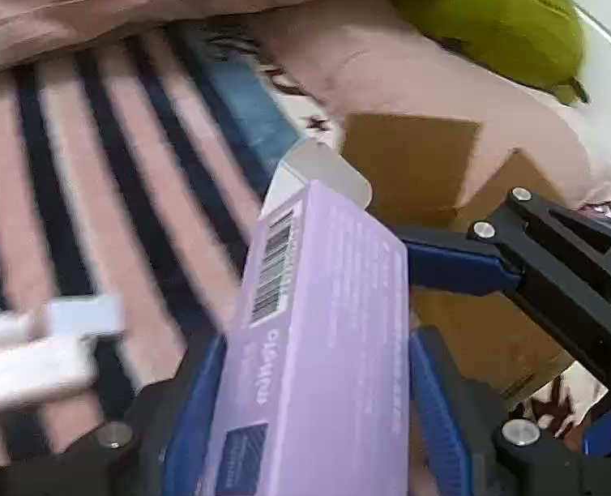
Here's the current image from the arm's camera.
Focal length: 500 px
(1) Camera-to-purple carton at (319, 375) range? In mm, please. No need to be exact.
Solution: 97
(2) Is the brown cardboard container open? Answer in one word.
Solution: Yes
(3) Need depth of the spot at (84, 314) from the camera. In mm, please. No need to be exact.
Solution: 303
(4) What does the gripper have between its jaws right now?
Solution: a light purple box
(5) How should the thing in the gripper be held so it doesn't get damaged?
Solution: Grip it gently by its sides so the thin cardboard isn't crushed.
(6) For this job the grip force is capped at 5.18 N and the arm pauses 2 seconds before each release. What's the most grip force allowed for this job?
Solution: 5.18 N
